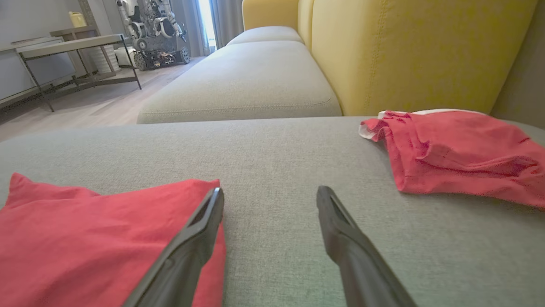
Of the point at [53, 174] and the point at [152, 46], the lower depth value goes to the point at [53, 174].
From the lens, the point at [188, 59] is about 3.2 m away.
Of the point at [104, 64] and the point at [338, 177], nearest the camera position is the point at [338, 177].
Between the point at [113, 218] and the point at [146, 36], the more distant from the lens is the point at [146, 36].
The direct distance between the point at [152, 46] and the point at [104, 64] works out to 0.6 m.
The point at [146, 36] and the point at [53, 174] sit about 3.4 m from each other.
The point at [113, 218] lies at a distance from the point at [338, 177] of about 0.2 m.
